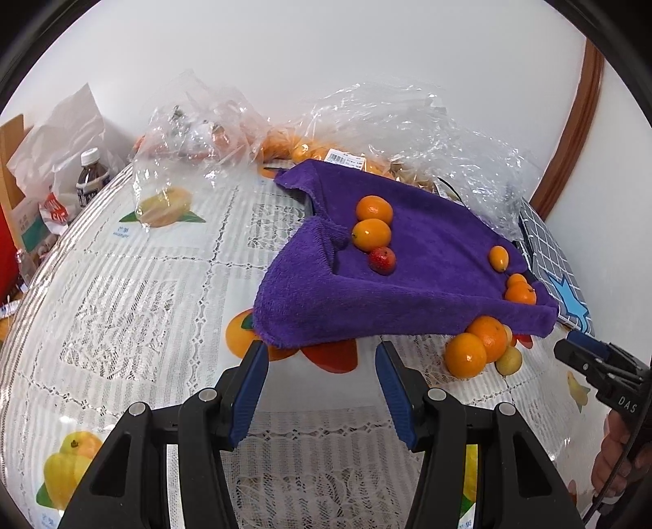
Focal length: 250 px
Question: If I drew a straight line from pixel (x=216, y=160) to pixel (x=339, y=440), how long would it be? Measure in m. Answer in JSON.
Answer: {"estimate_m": 0.274}

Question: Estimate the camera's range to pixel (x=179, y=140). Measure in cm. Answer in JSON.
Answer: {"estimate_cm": 21.1}

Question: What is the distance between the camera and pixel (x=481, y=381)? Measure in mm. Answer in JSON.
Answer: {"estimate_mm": 164}

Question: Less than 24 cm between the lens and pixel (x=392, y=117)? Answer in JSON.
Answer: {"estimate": false}

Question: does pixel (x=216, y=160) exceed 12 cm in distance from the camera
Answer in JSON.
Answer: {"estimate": true}

